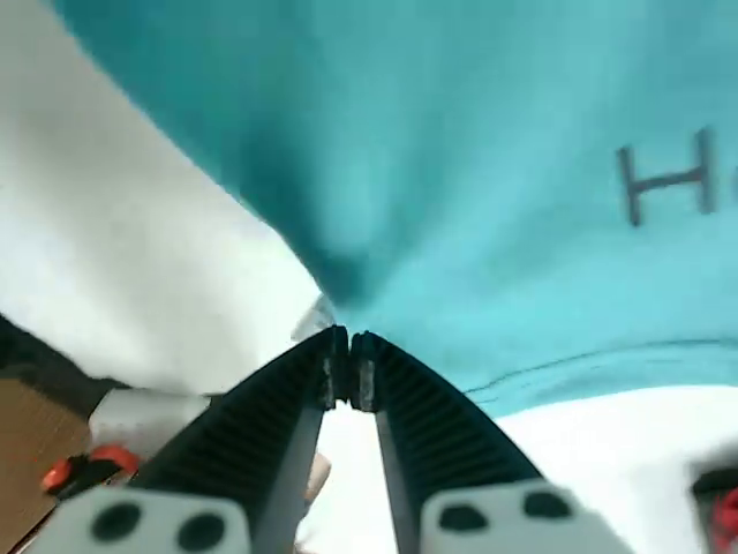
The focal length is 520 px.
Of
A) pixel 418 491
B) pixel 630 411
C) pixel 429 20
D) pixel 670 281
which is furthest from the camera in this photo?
pixel 630 411

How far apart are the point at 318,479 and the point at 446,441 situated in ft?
0.62

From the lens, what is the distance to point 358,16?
0.401 ft

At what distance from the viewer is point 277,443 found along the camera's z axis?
9.4 cm

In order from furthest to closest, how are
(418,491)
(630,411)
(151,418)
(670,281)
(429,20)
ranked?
(151,418), (630,411), (670,281), (429,20), (418,491)

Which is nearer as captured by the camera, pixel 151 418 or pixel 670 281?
pixel 670 281

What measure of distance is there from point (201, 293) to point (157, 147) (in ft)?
0.19

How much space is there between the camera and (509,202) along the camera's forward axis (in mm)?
145

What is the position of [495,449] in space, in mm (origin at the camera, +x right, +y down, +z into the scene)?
(20, 30, 92)

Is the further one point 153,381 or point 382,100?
point 153,381

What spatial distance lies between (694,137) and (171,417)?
0.22 meters

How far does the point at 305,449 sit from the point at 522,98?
0.10 m

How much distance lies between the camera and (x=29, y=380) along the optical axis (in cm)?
25.6

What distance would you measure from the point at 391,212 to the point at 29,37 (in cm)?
10.8

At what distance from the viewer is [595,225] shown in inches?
5.69

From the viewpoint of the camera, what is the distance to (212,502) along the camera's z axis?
75mm

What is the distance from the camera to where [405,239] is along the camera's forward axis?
158 mm

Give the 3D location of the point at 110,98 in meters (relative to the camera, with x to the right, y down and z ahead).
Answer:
(-0.076, -0.050, 0.147)

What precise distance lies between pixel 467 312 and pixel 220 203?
0.09 m

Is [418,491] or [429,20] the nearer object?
[418,491]

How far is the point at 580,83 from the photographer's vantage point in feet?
0.41

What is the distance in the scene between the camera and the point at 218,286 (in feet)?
0.62

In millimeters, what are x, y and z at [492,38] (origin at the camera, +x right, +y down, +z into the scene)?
(26, -56, 122)
